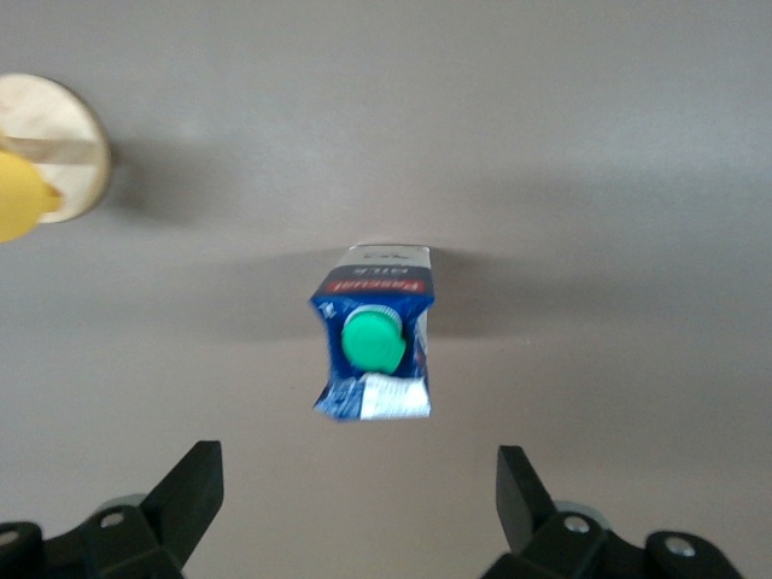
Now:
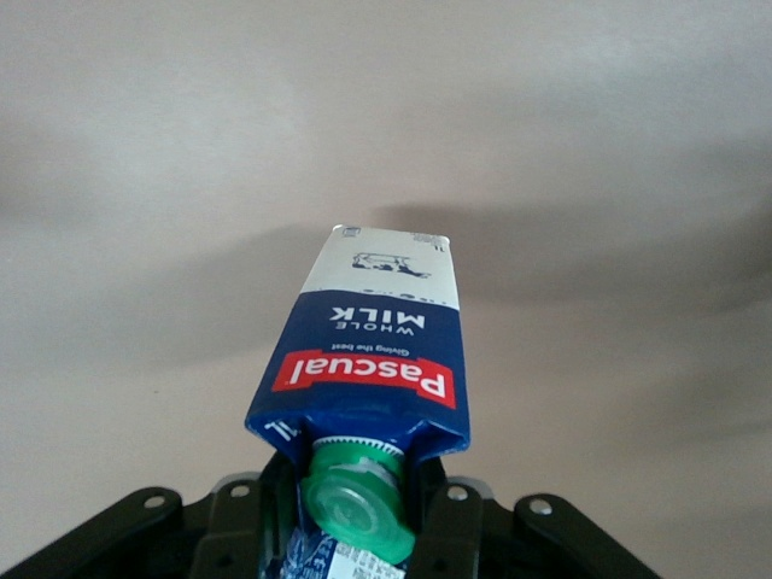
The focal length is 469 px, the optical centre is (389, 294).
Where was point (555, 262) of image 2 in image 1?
[671, 330]
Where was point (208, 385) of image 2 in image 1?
hidden
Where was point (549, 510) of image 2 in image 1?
on the gripper
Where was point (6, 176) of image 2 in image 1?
[228, 184]
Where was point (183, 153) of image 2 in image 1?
[379, 188]
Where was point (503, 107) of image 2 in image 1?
[652, 194]
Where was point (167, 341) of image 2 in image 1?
[317, 344]
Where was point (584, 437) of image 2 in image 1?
[668, 496]
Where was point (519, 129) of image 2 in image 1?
[661, 213]
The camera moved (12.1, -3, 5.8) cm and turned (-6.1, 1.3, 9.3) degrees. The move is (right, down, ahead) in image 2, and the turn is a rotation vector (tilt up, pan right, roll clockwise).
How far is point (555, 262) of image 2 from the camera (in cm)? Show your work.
Match in image 1: (671, 330)
Lens distortion: small
Without the rotation = (671, 330) rotated by (6.1, -1.3, -9.3) degrees = (656, 235)
Disparity in x = 656 − 555 = 101 px
Pixels from centre = 656 − 389 = 267 px
Depth = (focal length × move right − pixels from centre × move ahead) / disparity = (469 × 12.1 − 267 × 5.8) / 101 = (5674.9 − 1548.6) / 101 = 4126.3 / 101 = 40.9 cm
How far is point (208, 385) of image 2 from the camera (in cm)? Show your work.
Match in image 1: hidden, so can't triangulate
Estimated depth ≈ 43.2 cm
